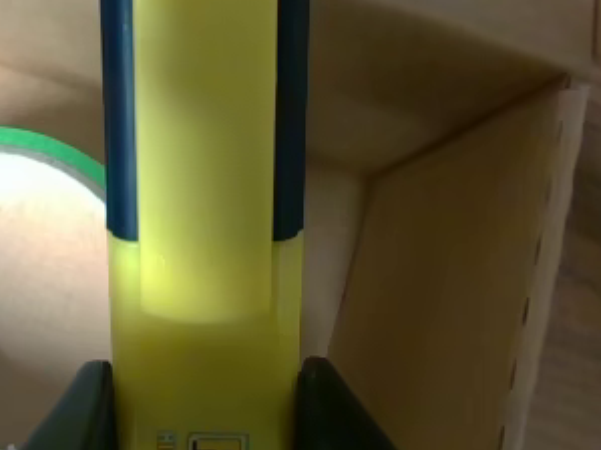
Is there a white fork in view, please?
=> No, there isn't one.
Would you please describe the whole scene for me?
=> A yellow object with dark sections stands out in front, close to the camera, with dark gripper fingers at the bottom edge. Behind it is an open brown cardboard box. At the left there is part of a round, pale object with a green rim.
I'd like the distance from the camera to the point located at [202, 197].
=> ~7.5 centimeters
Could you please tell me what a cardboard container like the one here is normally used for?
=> It is normally used for storing or carrying things.
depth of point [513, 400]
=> ~10.9 centimeters
